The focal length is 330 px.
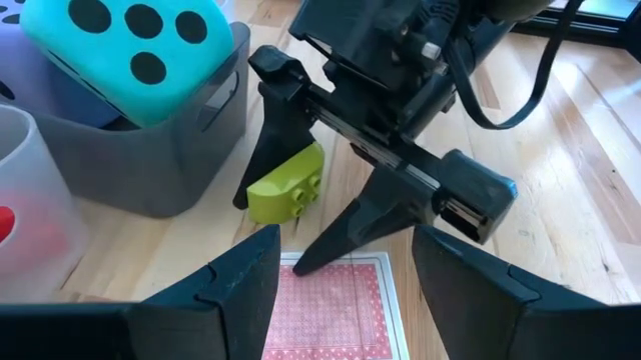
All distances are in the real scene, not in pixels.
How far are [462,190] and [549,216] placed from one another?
14.1cm

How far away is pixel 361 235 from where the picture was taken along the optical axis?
0.610 ft

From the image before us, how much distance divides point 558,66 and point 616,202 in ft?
0.772

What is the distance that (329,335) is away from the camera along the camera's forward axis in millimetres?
176

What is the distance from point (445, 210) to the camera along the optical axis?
0.571ft

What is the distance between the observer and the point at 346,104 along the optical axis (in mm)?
195

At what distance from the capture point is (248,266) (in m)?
0.074

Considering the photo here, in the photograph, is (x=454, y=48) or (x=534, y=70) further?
(x=534, y=70)

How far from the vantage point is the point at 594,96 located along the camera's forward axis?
0.373 metres

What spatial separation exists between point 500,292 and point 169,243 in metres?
0.193

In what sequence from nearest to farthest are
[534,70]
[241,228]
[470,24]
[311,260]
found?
[470,24] < [311,260] < [241,228] < [534,70]

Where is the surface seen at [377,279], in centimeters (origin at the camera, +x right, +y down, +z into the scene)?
(3.4, 6.0, 20.1)

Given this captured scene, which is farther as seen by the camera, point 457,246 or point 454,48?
point 454,48

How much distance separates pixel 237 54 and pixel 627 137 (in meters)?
0.382

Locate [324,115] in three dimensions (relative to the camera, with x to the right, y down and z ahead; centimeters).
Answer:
(0.1, -4.5, 21.6)

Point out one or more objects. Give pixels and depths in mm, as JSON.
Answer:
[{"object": "yellow-green brick", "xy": [285, 184], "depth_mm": 206}]

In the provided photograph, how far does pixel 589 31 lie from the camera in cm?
46.3

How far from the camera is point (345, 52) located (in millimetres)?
148
